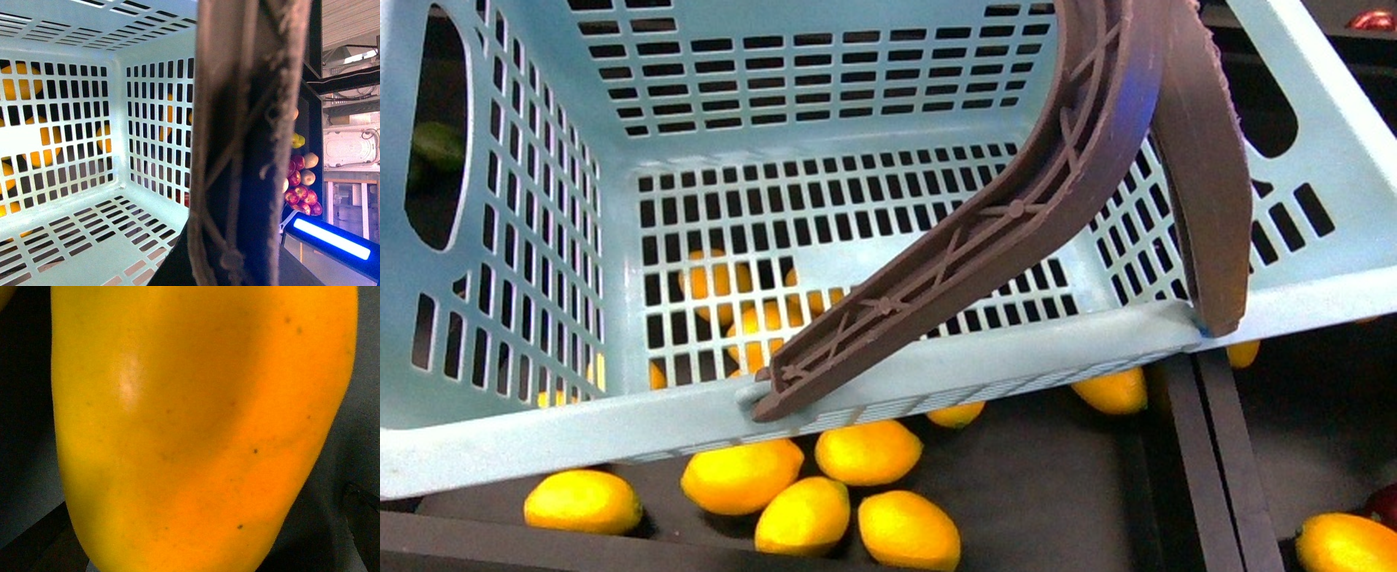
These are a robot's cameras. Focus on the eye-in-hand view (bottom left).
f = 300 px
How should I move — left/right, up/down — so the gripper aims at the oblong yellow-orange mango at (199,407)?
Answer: About 0.5 centimetres left and 4.5 centimetres up.
